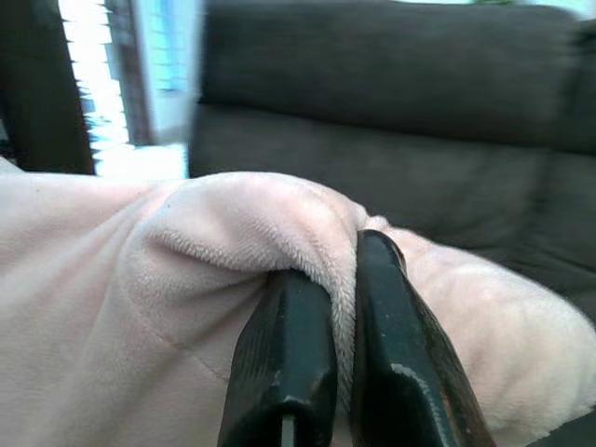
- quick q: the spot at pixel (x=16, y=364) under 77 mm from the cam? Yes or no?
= No.
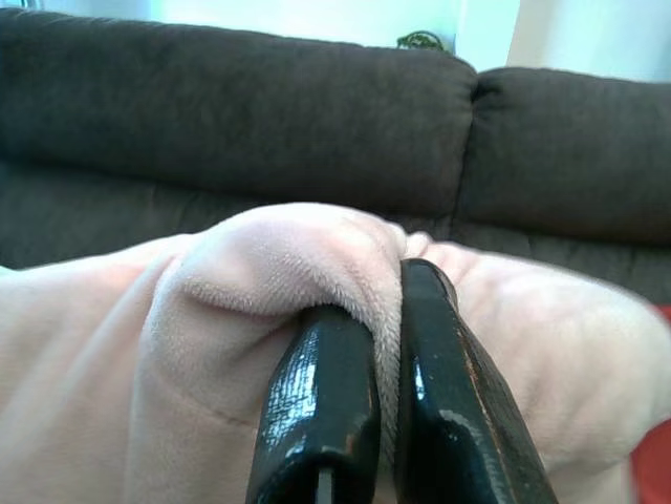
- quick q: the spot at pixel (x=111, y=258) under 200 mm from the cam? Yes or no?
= Yes.
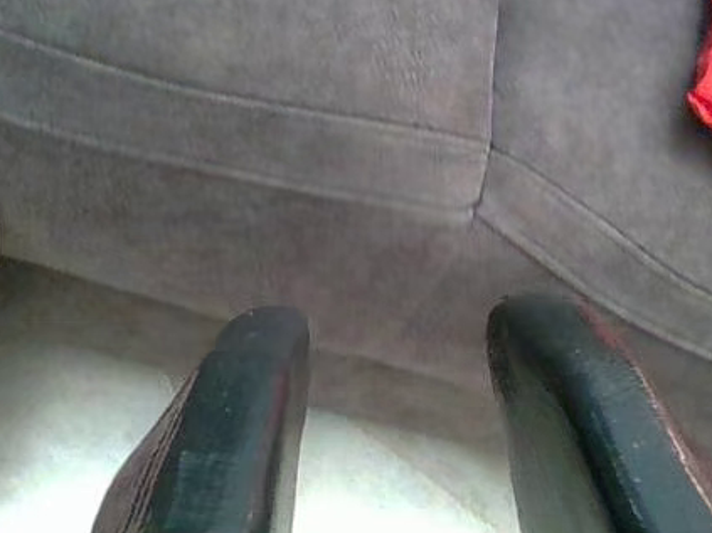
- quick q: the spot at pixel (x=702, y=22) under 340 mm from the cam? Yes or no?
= No.
